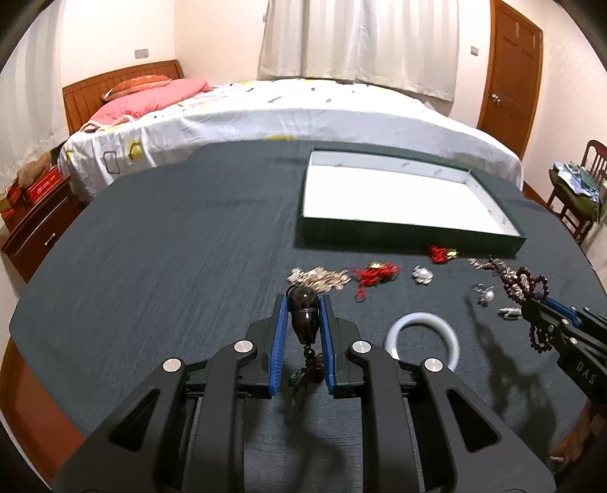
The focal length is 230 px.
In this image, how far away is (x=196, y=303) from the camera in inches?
7.74

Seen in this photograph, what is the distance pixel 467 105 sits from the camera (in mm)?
1470

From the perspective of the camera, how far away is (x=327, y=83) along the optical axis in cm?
134.9

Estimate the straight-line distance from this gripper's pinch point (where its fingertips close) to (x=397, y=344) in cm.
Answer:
10.0

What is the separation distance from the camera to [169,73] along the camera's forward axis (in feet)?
4.55

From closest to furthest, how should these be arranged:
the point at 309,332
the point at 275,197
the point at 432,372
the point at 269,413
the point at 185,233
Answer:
the point at 432,372
the point at 309,332
the point at 269,413
the point at 185,233
the point at 275,197

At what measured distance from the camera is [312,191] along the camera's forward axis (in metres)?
0.34

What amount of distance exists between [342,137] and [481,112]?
2.07 metres

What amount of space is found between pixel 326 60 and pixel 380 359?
2004 millimetres

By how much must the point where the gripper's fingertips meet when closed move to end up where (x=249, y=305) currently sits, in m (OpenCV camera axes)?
(-0.048, 0.019, 0.068)

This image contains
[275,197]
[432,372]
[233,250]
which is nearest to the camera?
[432,372]

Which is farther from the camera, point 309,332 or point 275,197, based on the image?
point 275,197

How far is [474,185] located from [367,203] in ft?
0.83

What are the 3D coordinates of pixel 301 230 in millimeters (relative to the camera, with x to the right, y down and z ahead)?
(-3, -17, 273)

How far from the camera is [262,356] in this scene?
0.07 m

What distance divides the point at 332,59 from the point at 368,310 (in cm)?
193.9

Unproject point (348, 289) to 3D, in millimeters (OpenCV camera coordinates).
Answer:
(42, 41, 213)

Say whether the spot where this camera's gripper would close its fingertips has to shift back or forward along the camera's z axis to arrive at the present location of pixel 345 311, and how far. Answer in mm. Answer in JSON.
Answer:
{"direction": "forward", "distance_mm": 65}

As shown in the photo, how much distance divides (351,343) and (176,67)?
97.36 inches

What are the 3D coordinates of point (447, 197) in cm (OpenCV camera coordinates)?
(24.8, -8.3, 34.4)

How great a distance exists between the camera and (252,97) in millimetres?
790

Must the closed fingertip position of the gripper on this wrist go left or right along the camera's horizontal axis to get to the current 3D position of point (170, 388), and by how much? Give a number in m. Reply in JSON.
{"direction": "left", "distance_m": 0.038}

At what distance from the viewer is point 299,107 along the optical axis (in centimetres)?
56.3

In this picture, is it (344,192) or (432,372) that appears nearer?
(432,372)

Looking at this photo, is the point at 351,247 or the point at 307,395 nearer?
the point at 307,395

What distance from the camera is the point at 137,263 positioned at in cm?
22.8

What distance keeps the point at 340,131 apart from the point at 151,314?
592 mm
